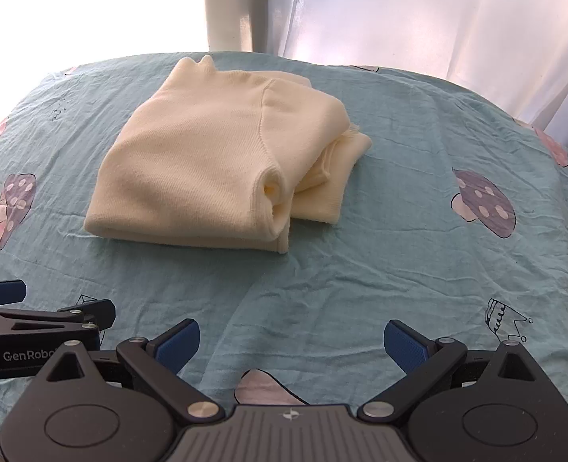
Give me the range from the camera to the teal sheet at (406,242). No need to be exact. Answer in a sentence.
The estimated depth of the teal sheet at (406,242) from the camera is 25 centimetres.

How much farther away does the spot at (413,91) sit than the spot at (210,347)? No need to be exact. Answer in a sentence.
The offset in depth of the spot at (413,91) relative to the spot at (210,347) is 18 centimetres.

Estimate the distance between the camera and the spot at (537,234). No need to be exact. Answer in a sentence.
Looking through the camera, the spot at (537,234) is about 25 centimetres away.

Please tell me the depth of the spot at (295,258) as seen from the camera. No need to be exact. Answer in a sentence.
The z-distance from the camera to the spot at (295,258) is 23 centimetres.

